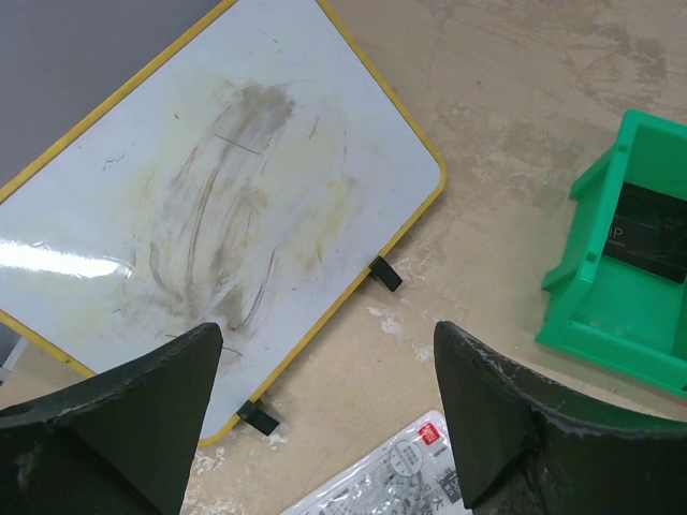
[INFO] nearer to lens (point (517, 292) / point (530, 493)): point (530, 493)
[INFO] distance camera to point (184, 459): 112 mm
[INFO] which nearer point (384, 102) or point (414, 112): point (384, 102)
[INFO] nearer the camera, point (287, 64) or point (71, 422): point (71, 422)
